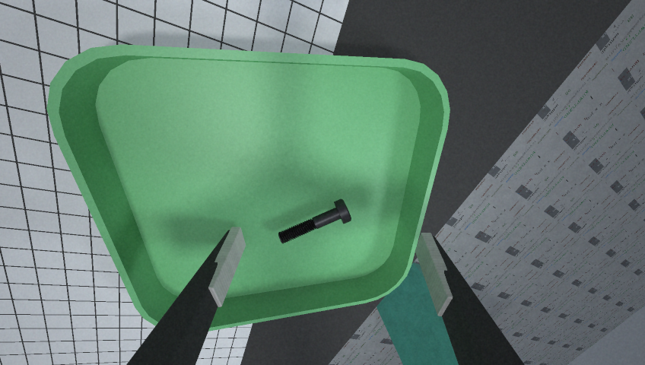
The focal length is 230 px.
<question>Depth reading at the tray near (x=252, y=169)? Round it.</question>
<answer>5 in.</answer>
<question>is the tray near (x=252, y=169) on the gripper's right side
Answer yes or no.</question>
<answer>No.</answer>
<question>Camera view: point (x=125, y=17) left or right of the gripper?</question>
<answer>Left.</answer>
<question>Is point (x=405, y=226) left or right of the gripper, and by how much? Round it.</question>
<answer>2 in to the right.</answer>
